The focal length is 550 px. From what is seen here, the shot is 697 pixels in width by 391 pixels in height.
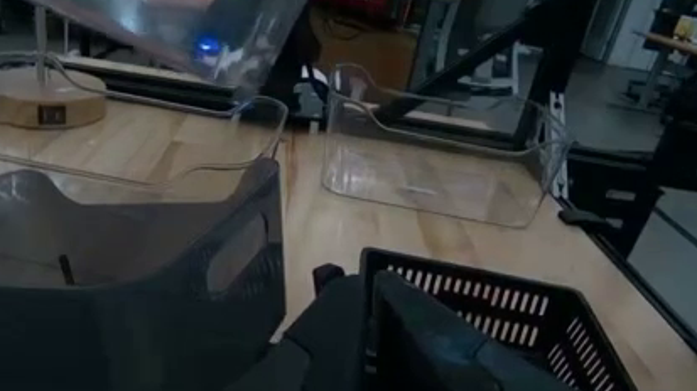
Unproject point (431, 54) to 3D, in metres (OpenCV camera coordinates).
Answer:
(0.354, -0.608, 2.390)

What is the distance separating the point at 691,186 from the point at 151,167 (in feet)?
2.295

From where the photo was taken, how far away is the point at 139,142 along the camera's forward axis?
0.610m

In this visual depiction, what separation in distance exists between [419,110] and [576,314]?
0.480m

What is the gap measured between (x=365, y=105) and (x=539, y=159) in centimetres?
24.0

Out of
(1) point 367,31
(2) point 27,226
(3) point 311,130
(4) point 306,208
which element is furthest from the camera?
(1) point 367,31

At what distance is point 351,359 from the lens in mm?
68

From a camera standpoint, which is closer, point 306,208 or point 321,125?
point 306,208

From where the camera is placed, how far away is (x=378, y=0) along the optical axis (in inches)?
92.40

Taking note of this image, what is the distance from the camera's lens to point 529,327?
1.277 ft

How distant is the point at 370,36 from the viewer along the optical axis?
7.222ft

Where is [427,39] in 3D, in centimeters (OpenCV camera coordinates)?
(32.7, -64.8, 230.1)

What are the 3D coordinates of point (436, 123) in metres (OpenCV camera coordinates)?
(0.125, -0.102, 0.791)

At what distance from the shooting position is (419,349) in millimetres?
74

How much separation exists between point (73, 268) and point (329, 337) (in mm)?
334

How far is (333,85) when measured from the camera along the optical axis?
2.319ft

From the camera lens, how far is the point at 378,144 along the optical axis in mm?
750

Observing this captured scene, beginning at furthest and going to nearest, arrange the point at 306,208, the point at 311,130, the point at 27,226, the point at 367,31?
the point at 367,31, the point at 311,130, the point at 306,208, the point at 27,226

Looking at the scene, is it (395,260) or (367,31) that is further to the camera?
(367,31)

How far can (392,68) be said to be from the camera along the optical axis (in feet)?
7.290

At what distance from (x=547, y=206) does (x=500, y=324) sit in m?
0.318

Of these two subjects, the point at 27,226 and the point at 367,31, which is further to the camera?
the point at 367,31

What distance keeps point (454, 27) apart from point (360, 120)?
2108mm
